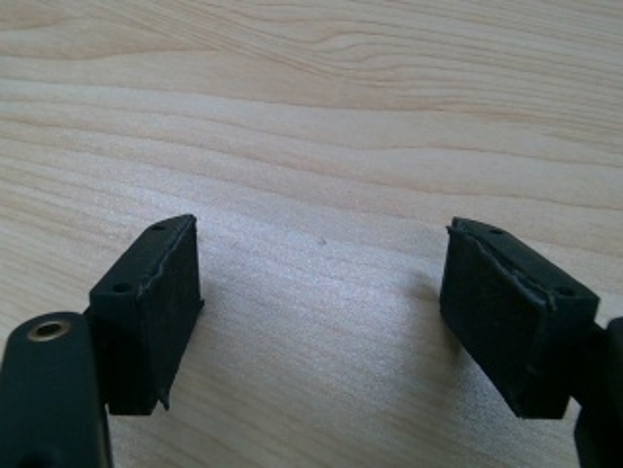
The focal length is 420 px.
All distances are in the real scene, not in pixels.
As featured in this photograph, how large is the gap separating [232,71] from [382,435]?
0.12 m

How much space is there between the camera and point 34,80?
13.8 centimetres

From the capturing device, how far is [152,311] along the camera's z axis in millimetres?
68

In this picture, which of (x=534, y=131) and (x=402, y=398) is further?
(x=534, y=131)

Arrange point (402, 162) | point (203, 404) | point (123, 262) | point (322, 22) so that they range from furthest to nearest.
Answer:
1. point (322, 22)
2. point (402, 162)
3. point (203, 404)
4. point (123, 262)

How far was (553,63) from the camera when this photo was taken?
0.15m

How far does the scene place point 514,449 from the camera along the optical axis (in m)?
0.09

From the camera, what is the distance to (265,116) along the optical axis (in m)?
0.14

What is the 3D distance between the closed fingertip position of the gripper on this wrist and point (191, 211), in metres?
0.04

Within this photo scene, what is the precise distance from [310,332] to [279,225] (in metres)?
0.03

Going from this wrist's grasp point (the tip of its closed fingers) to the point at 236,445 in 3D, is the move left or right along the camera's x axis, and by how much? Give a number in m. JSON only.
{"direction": "left", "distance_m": 0.018}

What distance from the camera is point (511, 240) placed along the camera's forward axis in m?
0.08

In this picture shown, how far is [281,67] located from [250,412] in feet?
0.36

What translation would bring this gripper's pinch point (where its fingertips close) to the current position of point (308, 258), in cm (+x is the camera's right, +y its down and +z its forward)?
(-0.3, 0.0, -0.1)

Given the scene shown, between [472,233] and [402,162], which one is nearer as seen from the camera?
[472,233]

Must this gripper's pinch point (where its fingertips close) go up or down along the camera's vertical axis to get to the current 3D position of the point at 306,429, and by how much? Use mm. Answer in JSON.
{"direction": "down", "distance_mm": 36}

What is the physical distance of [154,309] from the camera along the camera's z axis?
69mm

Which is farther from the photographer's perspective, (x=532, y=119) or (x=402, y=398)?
(x=532, y=119)

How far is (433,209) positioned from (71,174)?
0.11 meters

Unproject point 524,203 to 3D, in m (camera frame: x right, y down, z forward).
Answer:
(0.061, -0.009, 0.124)

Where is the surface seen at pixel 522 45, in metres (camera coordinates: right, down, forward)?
(0.077, -0.068, 0.158)

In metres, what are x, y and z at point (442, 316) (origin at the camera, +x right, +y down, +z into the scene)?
(0.032, 0.020, 0.105)

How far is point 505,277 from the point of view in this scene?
0.07 m

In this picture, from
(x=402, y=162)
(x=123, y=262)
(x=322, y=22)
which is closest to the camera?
(x=123, y=262)

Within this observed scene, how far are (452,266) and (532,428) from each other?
0.136 ft

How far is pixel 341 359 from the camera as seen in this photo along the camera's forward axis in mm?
100

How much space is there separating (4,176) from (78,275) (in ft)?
0.14
